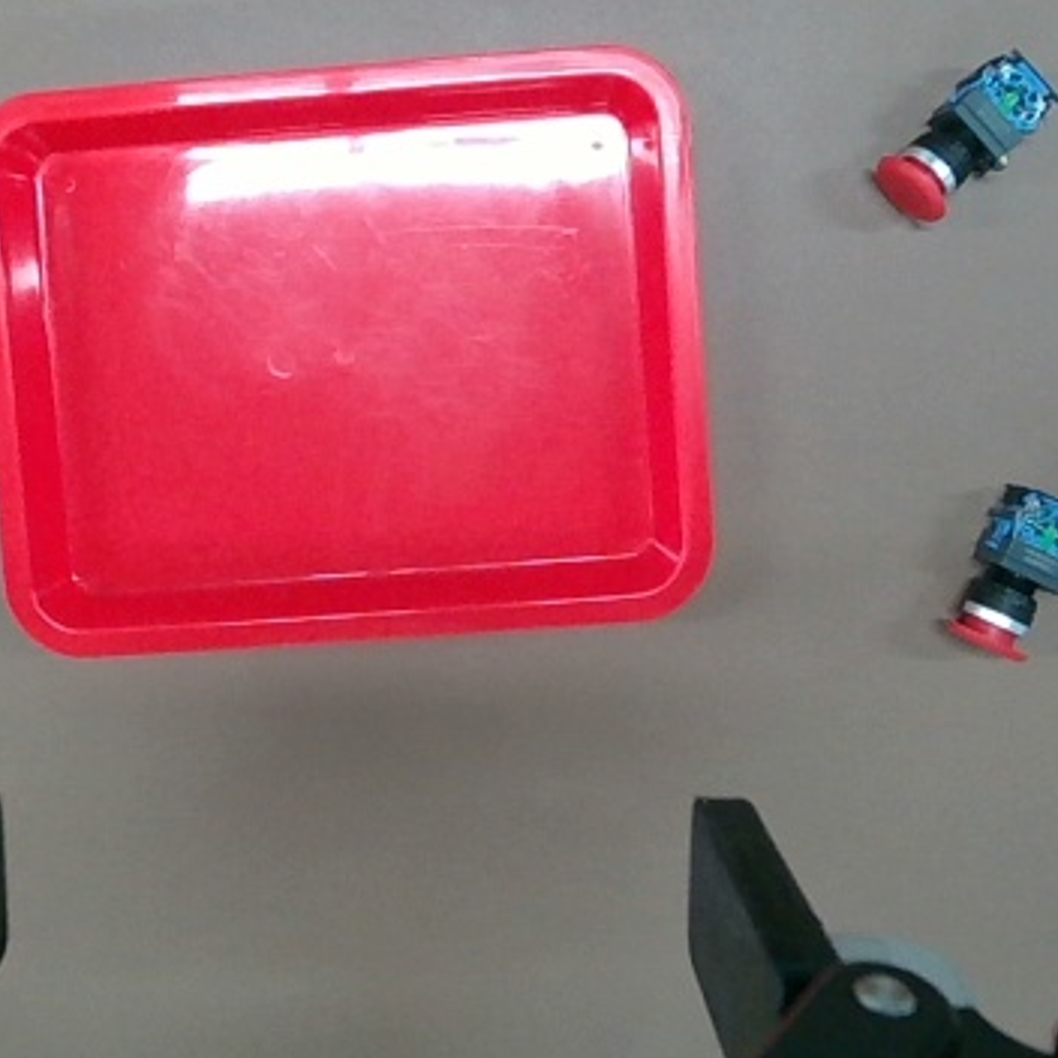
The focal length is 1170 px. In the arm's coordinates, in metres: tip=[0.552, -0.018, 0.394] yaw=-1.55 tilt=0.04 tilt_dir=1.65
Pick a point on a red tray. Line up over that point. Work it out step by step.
Red tray: at (344, 338)
Going straight down, the gripper lands at: (433, 436)
Gap right in the picture ≈ -0.042 m
Gap up in the picture ≈ 0.048 m
Picture right, in the arm's axes = (cos(yaw), sin(yaw)) = (cos(-1.55), sin(-1.55)) = (0.021, -1.000)
Picture up, in the arm's axes = (-sin(yaw), cos(yaw)) = (1.000, 0.021)
Move = gap right × picture right + gap up × picture up = -0.042 × (0.021, -1.000) + 0.048 × (1.000, 0.021) = (0.047, 0.043) m
Goal = tip + move = (0.552, -0.018) + (0.047, 0.043) = (0.599, 0.025) m
Distance to move = √(0.047² + 0.043²) = 0.064 m
Lined up already (within 0.02 m)? 0.064 ≥ 0.02, so no
